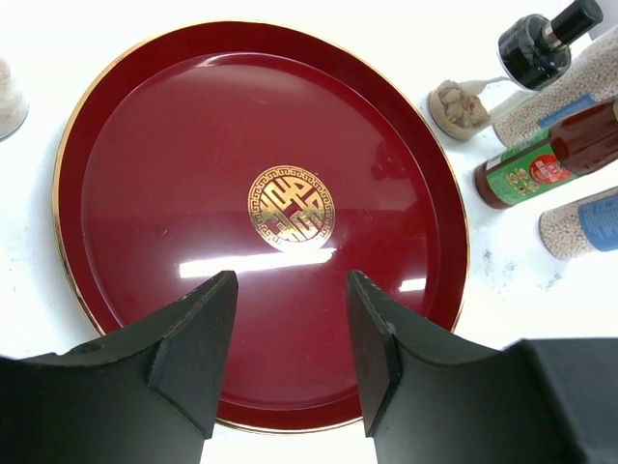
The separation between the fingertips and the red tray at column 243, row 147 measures 16 centimeters.
